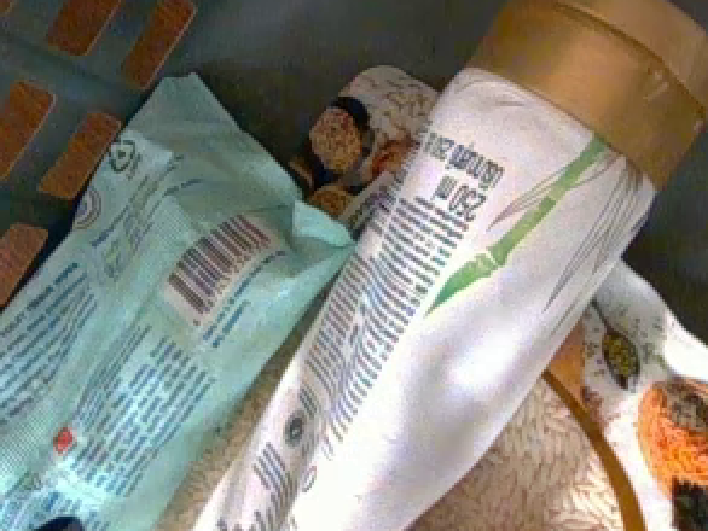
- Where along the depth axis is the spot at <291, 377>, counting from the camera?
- 17.4 centimeters
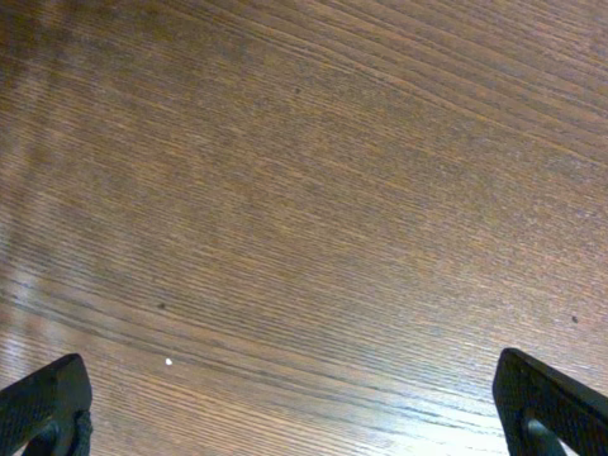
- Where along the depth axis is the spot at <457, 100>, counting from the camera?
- 20.7 centimeters
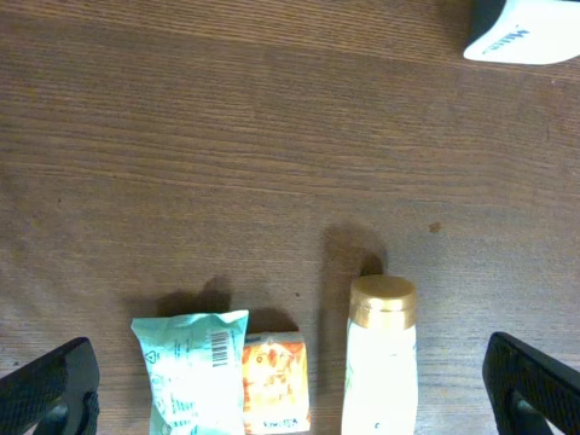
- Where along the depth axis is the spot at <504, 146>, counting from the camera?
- 31.5 centimeters
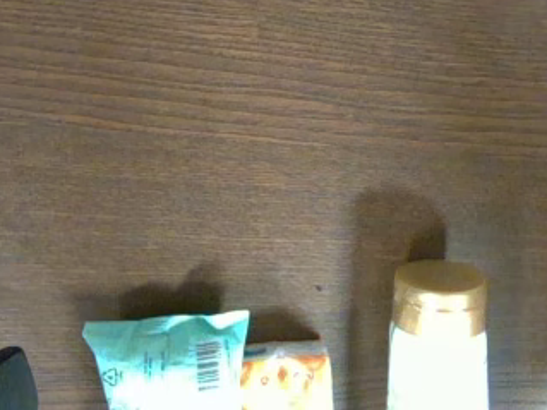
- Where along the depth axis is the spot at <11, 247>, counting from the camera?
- 29.6 centimeters
